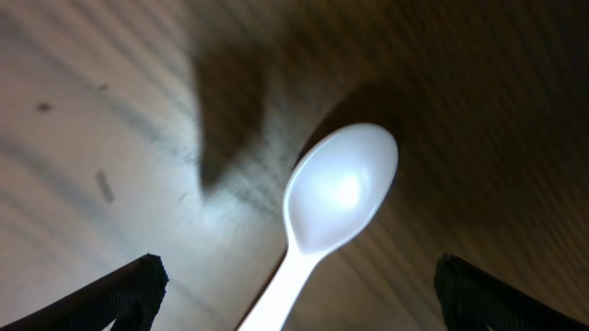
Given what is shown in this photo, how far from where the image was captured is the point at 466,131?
100mm

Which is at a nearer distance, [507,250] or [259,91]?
[259,91]

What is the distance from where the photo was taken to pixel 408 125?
3.93 inches

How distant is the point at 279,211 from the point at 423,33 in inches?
3.09

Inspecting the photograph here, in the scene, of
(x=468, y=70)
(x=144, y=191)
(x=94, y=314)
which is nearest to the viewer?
(x=94, y=314)

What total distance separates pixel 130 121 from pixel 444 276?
115 millimetres

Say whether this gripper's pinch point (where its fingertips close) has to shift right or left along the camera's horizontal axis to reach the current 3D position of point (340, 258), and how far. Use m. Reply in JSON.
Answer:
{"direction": "right", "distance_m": 0.020}

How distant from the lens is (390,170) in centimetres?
10.0

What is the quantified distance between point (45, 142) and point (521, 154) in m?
0.171

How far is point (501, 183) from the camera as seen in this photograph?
10.8 cm

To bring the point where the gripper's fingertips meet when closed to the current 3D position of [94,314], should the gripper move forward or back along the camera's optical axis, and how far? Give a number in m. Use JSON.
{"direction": "back", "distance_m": 0.030}

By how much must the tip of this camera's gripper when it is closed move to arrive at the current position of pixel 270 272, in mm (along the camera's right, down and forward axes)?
(-11, 14, 38)

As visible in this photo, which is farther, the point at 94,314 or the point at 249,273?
the point at 249,273

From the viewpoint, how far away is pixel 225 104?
0.100 meters

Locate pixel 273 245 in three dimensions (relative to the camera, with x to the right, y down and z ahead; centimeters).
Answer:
(-1.0, 3.4, 12.7)

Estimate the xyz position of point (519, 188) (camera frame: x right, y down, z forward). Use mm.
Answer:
(82, 8, 109)

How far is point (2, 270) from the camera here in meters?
0.141

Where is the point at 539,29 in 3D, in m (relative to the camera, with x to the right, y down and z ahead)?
(0.070, -0.039, 0.085)

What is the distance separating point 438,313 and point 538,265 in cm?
4.8

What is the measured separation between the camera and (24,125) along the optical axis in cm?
10.7

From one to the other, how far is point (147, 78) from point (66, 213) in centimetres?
7.3

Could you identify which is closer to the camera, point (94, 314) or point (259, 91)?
point (94, 314)

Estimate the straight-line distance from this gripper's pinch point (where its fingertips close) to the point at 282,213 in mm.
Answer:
28

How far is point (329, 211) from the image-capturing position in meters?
0.110

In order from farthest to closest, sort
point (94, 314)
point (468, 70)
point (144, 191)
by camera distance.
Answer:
1. point (144, 191)
2. point (468, 70)
3. point (94, 314)

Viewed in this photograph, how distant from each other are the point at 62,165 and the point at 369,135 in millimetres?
115

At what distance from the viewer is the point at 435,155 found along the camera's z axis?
0.343 feet
